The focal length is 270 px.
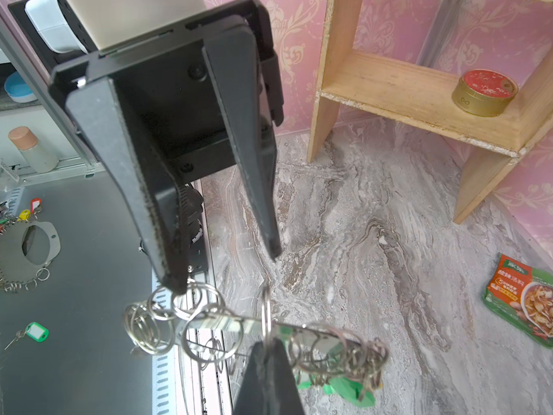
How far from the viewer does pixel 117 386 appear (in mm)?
467

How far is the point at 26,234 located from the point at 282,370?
2.623 ft

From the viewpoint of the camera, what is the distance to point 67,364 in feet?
1.581

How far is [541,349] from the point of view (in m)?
0.516

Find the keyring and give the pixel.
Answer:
(209, 324)

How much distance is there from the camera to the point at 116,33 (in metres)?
0.110

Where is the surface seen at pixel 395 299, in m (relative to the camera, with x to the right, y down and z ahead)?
(0.241, 0.173, 0.560)

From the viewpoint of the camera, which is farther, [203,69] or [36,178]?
[36,178]

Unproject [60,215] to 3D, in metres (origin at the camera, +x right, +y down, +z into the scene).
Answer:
(-0.542, 0.019, 0.656)

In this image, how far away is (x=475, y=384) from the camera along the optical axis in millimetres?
483

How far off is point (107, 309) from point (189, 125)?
0.550 meters

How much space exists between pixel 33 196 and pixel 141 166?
840 mm

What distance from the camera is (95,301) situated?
0.544 metres

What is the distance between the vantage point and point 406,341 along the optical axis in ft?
1.697

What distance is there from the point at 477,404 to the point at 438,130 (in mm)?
450

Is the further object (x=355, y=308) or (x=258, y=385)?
(x=355, y=308)

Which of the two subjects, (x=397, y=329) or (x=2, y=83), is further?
(x=2, y=83)

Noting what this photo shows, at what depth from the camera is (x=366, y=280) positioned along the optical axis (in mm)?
582
